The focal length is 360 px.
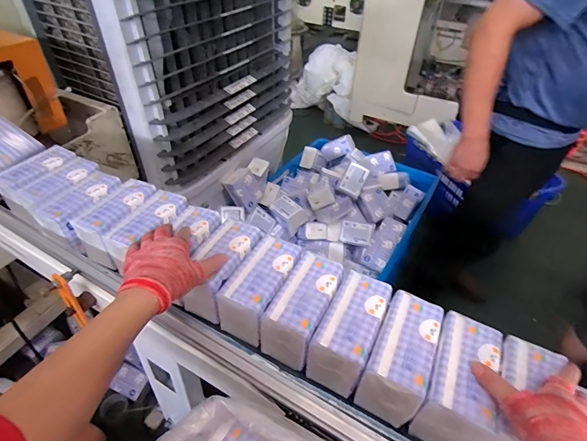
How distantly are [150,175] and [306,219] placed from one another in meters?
0.562

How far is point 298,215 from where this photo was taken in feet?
4.163

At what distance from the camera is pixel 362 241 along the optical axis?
1.309 meters

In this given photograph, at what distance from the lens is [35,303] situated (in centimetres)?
131.0

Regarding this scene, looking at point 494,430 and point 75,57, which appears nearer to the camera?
point 494,430

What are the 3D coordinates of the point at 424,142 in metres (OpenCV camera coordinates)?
(0.704, -0.421, 1.921)

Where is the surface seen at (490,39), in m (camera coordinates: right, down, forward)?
(0.440, -0.403, 0.793)

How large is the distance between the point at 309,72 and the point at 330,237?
181.2 cm

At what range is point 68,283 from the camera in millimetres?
514

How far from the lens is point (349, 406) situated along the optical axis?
0.428 m

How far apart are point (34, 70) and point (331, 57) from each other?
7.474 feet

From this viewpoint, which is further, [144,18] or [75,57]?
[75,57]

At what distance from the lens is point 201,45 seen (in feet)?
2.977

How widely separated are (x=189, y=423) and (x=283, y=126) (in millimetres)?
1201

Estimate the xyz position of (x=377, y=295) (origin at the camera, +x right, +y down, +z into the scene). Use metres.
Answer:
(0.105, 0.093, 0.442)

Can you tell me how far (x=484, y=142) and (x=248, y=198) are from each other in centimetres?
71.3

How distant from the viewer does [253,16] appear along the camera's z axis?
1.028 meters

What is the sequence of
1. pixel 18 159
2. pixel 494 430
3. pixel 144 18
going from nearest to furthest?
pixel 494 430 → pixel 18 159 → pixel 144 18

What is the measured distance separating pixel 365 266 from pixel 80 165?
902mm

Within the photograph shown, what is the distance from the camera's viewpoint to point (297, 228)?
131.6 centimetres

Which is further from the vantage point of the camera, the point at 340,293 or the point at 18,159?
the point at 18,159

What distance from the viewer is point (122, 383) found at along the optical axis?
1236mm

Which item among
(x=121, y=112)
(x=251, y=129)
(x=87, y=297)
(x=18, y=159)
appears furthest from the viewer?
(x=251, y=129)
